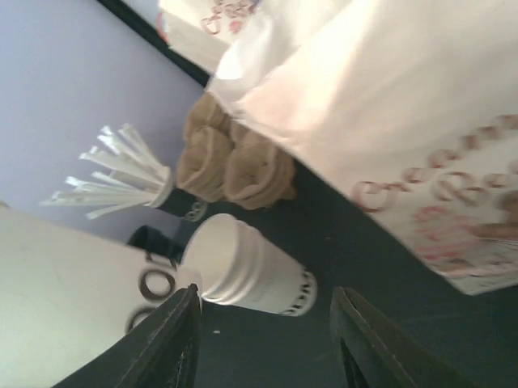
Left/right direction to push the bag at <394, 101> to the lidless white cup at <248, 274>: left.
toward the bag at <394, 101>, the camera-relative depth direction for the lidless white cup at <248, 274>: closer
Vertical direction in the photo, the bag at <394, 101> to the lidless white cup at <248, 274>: down.
